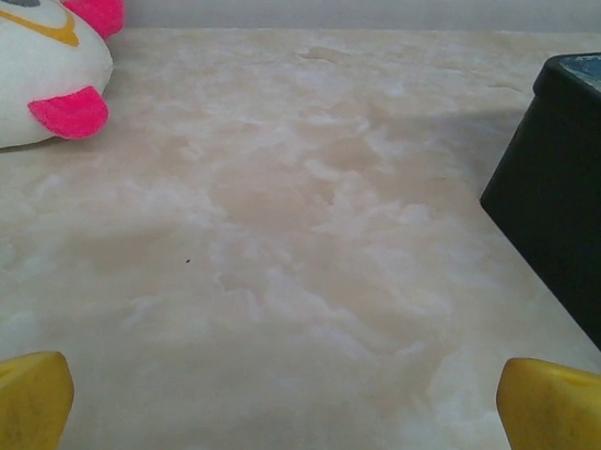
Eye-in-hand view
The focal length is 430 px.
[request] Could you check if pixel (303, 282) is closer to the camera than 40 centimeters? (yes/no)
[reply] Yes
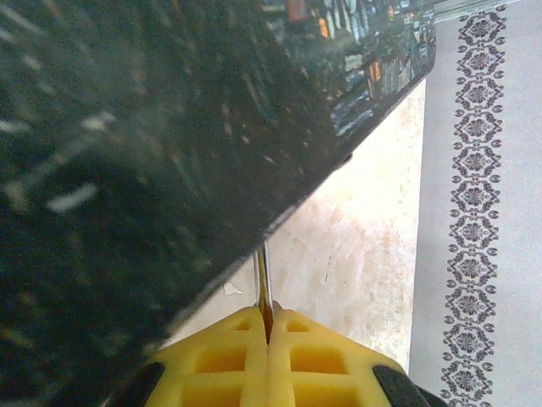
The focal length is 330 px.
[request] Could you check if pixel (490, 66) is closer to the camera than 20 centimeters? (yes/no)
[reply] No
